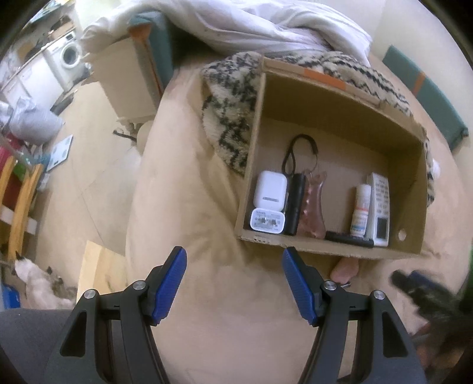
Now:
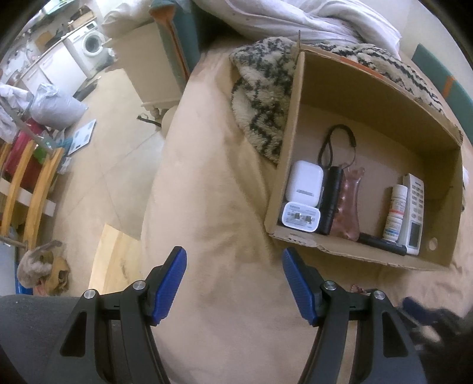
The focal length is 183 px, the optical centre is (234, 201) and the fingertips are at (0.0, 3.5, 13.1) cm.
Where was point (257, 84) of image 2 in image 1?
[225, 102]
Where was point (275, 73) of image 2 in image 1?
[241, 90]
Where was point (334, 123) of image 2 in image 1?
[296, 134]
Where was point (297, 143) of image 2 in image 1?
[260, 155]
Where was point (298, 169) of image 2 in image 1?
[263, 179]
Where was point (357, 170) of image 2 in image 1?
[319, 175]
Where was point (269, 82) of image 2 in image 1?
[236, 100]
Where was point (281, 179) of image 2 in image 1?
[245, 188]
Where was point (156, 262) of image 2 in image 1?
[143, 271]
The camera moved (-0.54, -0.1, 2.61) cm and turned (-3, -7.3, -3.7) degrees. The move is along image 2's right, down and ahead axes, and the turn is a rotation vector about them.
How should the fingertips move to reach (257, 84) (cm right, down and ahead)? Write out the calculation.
Same point in image 1: (225, 102)
Lens distortion: too large to triangulate
Depth by eye ≈ 22.7 cm
Right of the camera ≈ 3.4 cm
Down from the camera ≈ -17.2 cm
From the fingertips = (right, down, depth) - fingertips = (3.4, -17.2, 22.7) - (0.0, 3.5, 13.1) = (3.4, -20.7, 9.6) cm
Between the fingers? no
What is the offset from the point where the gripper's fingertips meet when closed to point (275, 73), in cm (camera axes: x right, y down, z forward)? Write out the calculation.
Same point in image 1: (241, 90)
Lens distortion: too large to triangulate
Depth by eye ≈ 22.6 cm
Right of the camera ≈ 6.2 cm
Down from the camera ≈ -19.6 cm
From the fingertips = (right, down, depth) - fingertips = (6.2, -19.6, 22.6) - (0.0, 3.5, 13.1) = (6.2, -23.1, 9.5) cm
Between the fingers? no
